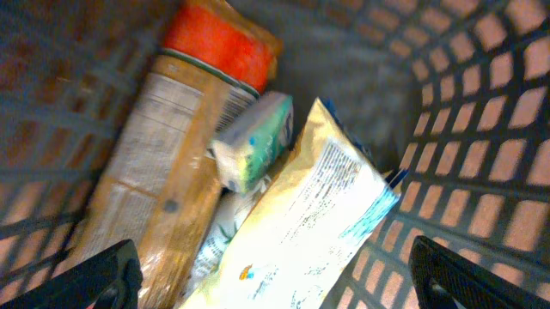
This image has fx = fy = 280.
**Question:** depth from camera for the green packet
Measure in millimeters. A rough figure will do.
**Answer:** Approximately 183 millimeters.

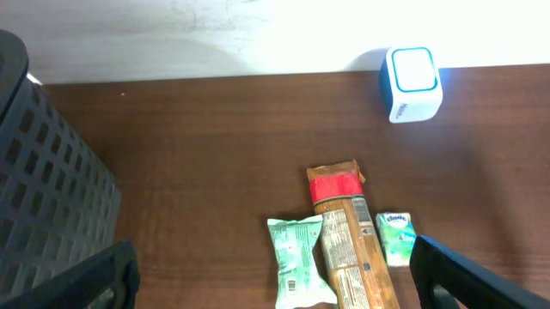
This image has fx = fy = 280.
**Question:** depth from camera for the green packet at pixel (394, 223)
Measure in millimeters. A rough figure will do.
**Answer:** Approximately 419 millimeters.

